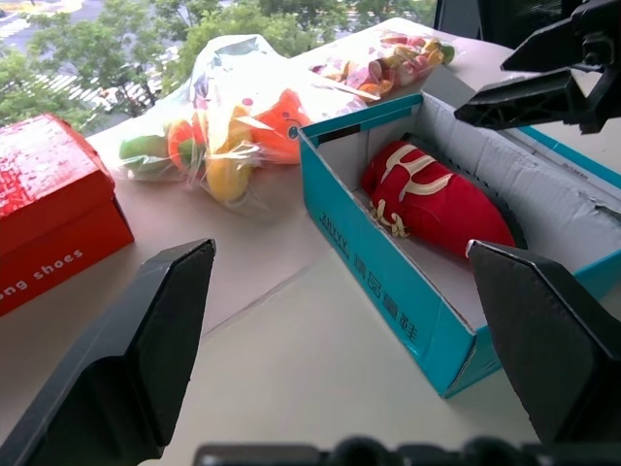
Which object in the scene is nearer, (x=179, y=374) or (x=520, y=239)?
(x=179, y=374)

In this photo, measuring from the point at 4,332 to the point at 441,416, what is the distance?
359 mm

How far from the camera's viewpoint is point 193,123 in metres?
0.415

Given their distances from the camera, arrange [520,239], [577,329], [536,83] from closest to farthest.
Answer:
1. [577,329]
2. [536,83]
3. [520,239]

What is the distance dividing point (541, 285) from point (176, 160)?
40.1cm

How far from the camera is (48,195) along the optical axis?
311 millimetres

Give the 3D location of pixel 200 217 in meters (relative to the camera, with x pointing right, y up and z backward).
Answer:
(-0.113, 0.017, -0.392)

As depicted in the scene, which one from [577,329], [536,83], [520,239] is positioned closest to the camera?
[577,329]

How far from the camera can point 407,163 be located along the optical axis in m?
0.353

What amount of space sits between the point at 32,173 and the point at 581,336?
16.11 inches

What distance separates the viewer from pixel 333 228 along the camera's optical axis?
328 mm

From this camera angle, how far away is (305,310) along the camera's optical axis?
0.308 m

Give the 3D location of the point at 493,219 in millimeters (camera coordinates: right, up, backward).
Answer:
(144, 12, -300)

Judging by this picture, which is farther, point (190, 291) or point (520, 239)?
point (520, 239)

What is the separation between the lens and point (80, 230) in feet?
1.130

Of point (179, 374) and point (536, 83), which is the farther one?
point (536, 83)

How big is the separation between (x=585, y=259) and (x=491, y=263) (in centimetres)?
23.5

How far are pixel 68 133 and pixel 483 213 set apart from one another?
401mm

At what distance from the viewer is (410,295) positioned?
0.241 meters

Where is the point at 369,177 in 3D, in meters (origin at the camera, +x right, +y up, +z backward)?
(0.058, 0.057, -0.384)

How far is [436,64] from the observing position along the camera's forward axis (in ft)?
1.844

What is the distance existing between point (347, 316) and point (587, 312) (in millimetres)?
242

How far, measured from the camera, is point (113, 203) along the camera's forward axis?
353 millimetres
